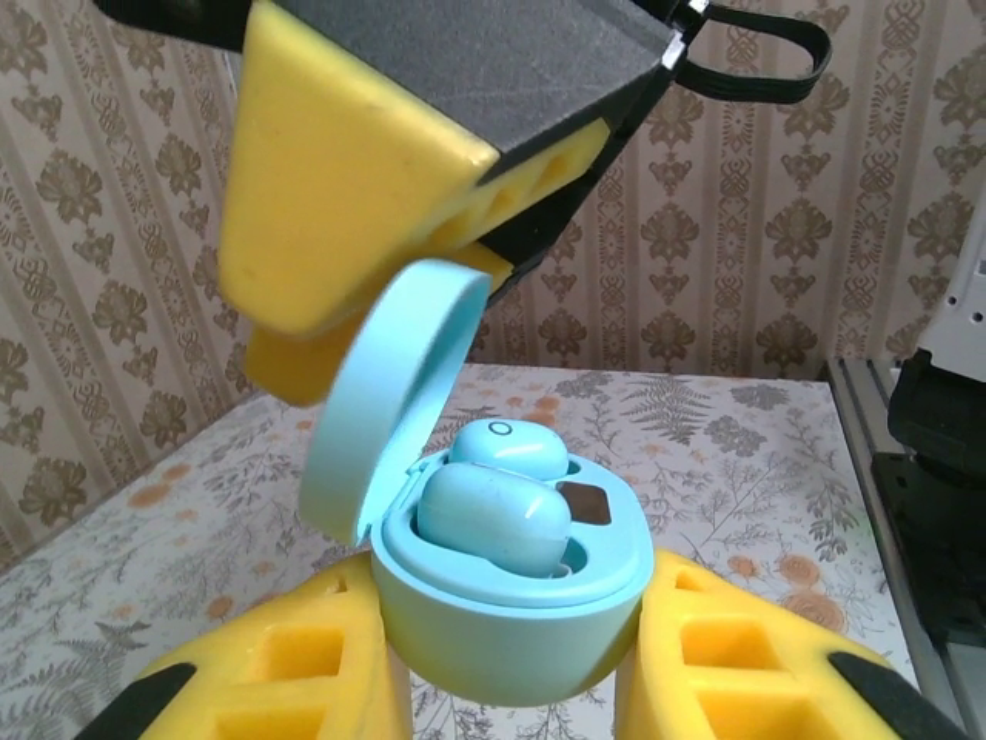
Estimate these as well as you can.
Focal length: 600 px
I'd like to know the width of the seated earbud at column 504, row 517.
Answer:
1.2 centimeters
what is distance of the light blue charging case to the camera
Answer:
6.7 centimeters
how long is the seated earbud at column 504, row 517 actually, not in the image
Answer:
2.0 centimeters
